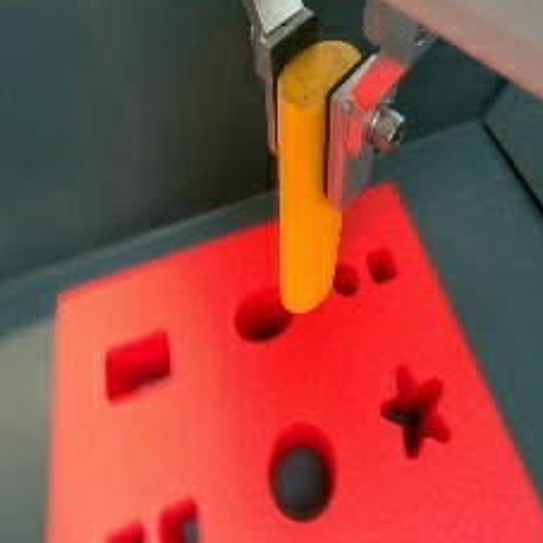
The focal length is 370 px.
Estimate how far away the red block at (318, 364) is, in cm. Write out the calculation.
Physical size ≈ 23.9 cm
Edges: (56, 364), (474, 364)
Apparent size = 474 - 56 = 418 px
Distance from the camera = focal length * physical size / apparent size = 370 * 23.9 / 418 = 21.2 cm
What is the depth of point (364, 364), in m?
0.21
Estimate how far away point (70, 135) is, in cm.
25.3
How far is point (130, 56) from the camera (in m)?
0.24
